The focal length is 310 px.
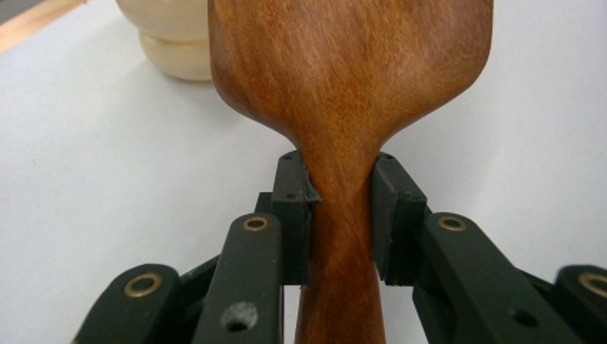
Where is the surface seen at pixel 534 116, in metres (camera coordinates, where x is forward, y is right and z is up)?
(0.191, 0.143, 0.034)

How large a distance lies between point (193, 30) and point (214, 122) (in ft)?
0.19

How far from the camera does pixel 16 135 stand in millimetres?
214

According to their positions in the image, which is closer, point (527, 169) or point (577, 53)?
point (527, 169)

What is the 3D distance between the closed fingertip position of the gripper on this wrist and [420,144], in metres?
0.10

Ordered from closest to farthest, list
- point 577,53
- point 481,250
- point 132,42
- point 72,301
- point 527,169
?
point 481,250 → point 72,301 → point 527,169 → point 577,53 → point 132,42

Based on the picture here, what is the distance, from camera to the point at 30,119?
0.22 m

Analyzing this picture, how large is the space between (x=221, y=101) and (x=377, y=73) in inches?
6.49

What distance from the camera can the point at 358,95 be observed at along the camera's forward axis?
0.08m

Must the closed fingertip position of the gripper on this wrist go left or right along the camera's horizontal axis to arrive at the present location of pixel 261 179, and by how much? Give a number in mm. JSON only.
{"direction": "left", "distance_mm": 34}

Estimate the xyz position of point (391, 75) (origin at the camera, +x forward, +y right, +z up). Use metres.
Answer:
(0.074, 0.021, 0.023)

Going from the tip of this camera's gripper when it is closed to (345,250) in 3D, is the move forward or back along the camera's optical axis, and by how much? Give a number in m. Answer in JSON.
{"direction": "back", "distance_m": 0.030}

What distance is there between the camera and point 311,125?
0.262 feet

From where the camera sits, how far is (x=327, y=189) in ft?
0.27

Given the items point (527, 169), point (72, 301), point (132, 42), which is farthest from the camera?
point (132, 42)

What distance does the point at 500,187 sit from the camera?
0.548 feet

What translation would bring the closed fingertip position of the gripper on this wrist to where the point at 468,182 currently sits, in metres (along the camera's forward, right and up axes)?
(0.058, 0.081, -0.004)

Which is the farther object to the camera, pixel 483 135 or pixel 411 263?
pixel 483 135

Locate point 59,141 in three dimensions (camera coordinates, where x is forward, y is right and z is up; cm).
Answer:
(20.8, -16.5, 2.1)

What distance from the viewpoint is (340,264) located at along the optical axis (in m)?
0.08

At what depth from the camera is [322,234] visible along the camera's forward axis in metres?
0.08

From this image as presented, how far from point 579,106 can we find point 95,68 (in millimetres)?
349

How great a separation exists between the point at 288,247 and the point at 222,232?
0.322 feet

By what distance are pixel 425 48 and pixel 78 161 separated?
0.21 meters

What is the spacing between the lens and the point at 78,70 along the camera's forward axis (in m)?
0.25

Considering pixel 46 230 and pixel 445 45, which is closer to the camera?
pixel 445 45

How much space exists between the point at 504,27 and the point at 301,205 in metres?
0.26
